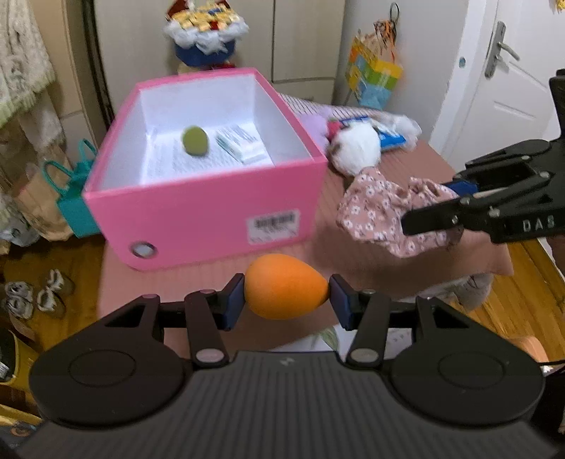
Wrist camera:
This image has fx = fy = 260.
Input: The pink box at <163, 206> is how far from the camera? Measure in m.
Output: Along the camera's viewing axis, the pink box at <163, 206> is 0.196 meters out.
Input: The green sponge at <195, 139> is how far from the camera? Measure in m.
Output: Along the camera's viewing axis, the green sponge at <195, 139> is 0.378 meters out.
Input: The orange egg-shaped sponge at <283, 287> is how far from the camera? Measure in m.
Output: Along the camera's viewing axis, the orange egg-shaped sponge at <283, 287> is 0.133 meters out.
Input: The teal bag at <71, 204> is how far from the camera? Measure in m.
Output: Along the camera's viewing axis, the teal bag at <71, 204> is 0.720 meters out.
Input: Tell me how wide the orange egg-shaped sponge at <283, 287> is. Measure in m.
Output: The orange egg-shaped sponge at <283, 287> measures 0.046 meters across.
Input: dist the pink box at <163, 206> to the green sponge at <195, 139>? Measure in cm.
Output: The distance separating the pink box at <163, 206> and the green sponge at <195, 139> is roughly 21.8 centimeters.
